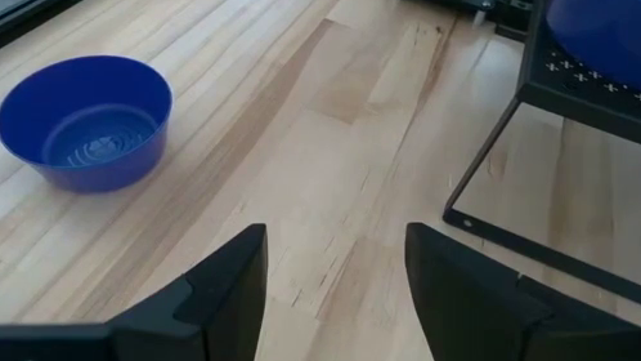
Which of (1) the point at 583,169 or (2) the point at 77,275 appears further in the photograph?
(1) the point at 583,169

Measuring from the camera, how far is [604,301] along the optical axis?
31.0 centimetres

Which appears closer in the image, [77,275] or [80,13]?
[77,275]

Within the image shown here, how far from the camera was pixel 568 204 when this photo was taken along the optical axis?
0.362m

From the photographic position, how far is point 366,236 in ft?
1.030

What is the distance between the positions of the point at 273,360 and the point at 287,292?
0.044m

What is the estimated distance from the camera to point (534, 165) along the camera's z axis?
1.263ft

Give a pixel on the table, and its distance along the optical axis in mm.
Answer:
[312, 105], 394 mm

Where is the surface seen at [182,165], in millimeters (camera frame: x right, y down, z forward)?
(-112, -12, 330)

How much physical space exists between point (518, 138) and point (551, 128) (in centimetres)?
4.6

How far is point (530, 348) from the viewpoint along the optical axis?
0.059 meters

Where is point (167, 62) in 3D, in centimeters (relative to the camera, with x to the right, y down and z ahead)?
(-15.2, -11.7, 40.5)

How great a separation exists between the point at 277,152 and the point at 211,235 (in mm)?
93

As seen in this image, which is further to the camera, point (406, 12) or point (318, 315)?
point (406, 12)

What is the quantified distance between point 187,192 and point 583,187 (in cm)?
34.0

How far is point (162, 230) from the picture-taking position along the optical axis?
0.294m

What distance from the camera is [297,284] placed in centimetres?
28.4

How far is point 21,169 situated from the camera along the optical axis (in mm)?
307
